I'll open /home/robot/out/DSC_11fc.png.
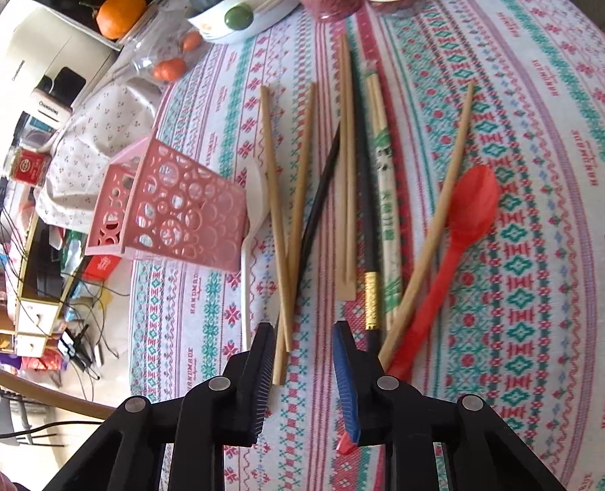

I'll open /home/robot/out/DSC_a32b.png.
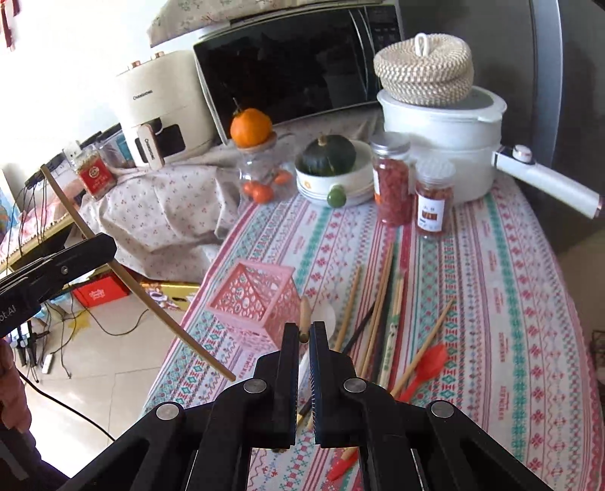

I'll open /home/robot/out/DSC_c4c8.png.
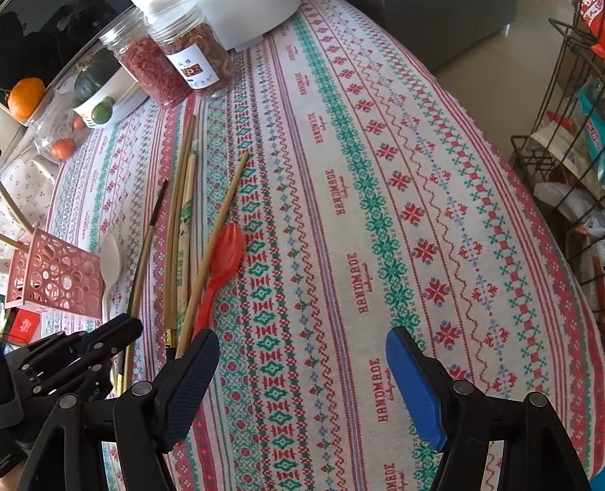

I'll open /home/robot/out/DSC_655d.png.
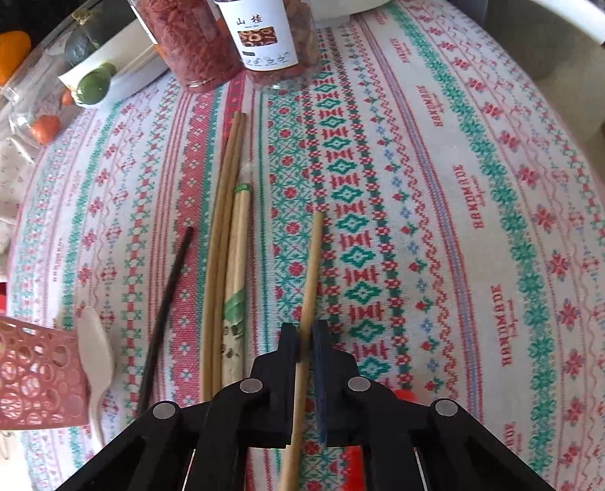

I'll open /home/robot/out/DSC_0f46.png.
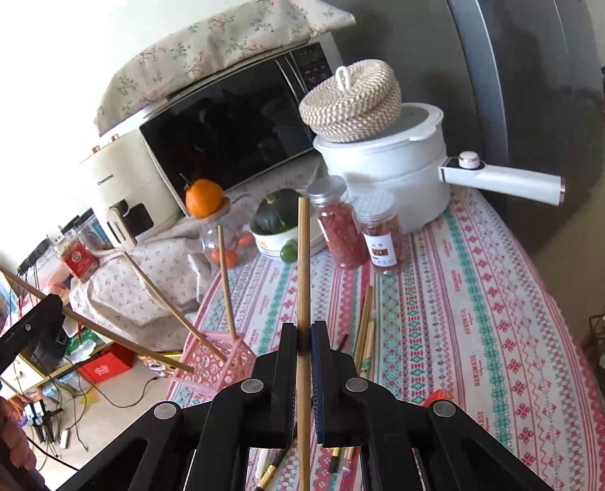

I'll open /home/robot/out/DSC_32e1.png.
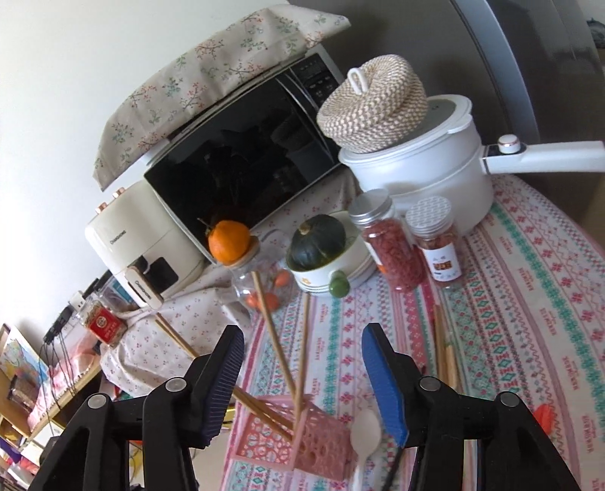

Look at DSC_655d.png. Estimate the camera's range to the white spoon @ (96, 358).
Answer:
In camera coordinates, the white spoon @ (96, 358) has a depth of 12.9cm.
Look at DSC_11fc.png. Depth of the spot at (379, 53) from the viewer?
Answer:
In camera coordinates, the spot at (379, 53) has a depth of 18.9cm.
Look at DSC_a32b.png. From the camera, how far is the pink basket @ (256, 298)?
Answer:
The pink basket @ (256, 298) lies at roughly 35.3cm from the camera.
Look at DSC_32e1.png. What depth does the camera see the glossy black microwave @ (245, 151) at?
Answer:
The scene depth at the glossy black microwave @ (245, 151) is 54.2cm.
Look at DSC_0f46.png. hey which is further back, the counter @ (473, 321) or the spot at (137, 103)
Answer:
Of the counter @ (473, 321) and the spot at (137, 103), the one sitting further away is the spot at (137, 103).
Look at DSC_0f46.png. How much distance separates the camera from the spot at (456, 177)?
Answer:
The estimated depth of the spot at (456, 177) from the camera is 39.0cm.
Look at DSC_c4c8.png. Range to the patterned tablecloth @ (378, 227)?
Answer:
Looking through the camera, the patterned tablecloth @ (378, 227) is about 19.0cm away.
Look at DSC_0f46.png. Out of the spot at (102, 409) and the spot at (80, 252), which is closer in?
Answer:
Between the spot at (80, 252) and the spot at (102, 409), the nearer to the camera turns out to be the spot at (80, 252).
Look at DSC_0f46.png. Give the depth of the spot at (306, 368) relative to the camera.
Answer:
The spot at (306, 368) is at a depth of 12.1cm.
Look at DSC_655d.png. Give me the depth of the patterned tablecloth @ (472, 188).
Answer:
Measured from the camera, the patterned tablecloth @ (472, 188) is 13.4cm away.
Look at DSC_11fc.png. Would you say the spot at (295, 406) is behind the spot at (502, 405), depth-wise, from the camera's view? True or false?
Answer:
true
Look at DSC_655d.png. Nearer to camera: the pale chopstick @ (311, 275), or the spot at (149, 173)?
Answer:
When the pale chopstick @ (311, 275) and the spot at (149, 173) are compared by distance to the camera, the closer is the pale chopstick @ (311, 275).
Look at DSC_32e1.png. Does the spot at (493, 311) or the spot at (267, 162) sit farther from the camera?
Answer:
Comparing the spot at (493, 311) with the spot at (267, 162), the object at greater depth is the spot at (267, 162).
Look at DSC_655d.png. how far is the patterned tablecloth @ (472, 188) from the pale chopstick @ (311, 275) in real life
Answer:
The straight-line distance between the pale chopstick @ (311, 275) and the patterned tablecloth @ (472, 188) is 10.4cm.
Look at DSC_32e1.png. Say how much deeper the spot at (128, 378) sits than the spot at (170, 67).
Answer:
Subtracting the depth of the spot at (170, 67) from that of the spot at (128, 378) gives 19.6cm.
